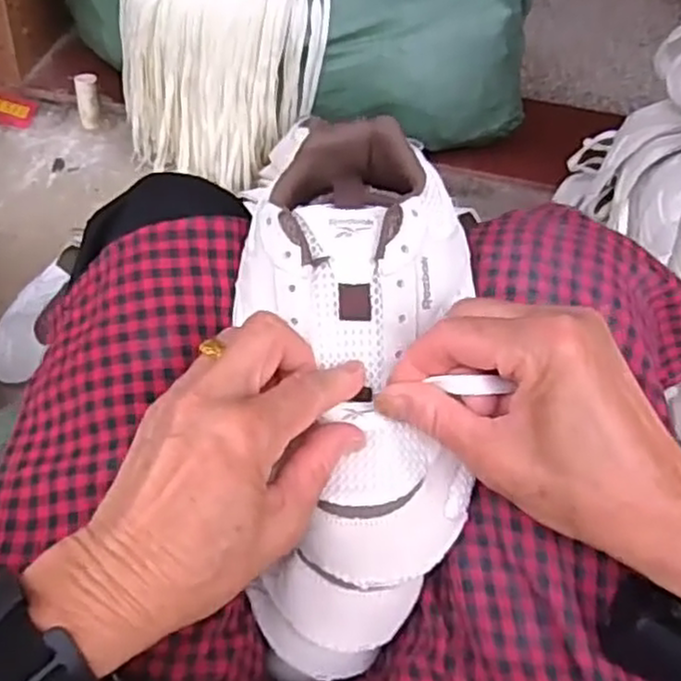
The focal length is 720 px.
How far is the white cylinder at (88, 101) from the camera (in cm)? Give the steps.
Edges: (84, 73), (90, 130)
Actual size ~ 8.6 cm
Size in the image = sqrt((90 - 84)**2 + (130 - 73)**2) = 57 px
Distance from the camera = focal length * actual size / size in the image = 720 * 8.6 / 57 = 108.6 cm
